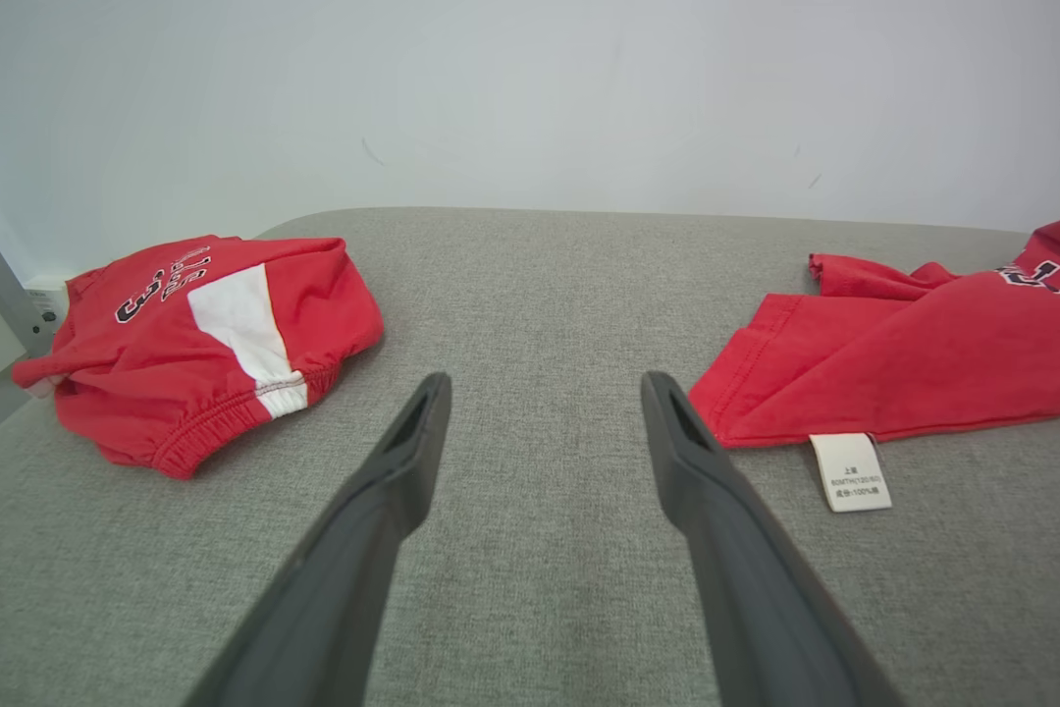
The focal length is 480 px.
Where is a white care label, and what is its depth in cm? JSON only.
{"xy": [857, 492], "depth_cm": 18.4}
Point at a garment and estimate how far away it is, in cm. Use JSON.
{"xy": [215, 325], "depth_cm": 24.0}
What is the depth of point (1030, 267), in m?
0.299
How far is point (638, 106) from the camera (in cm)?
56.4
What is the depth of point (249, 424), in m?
0.202
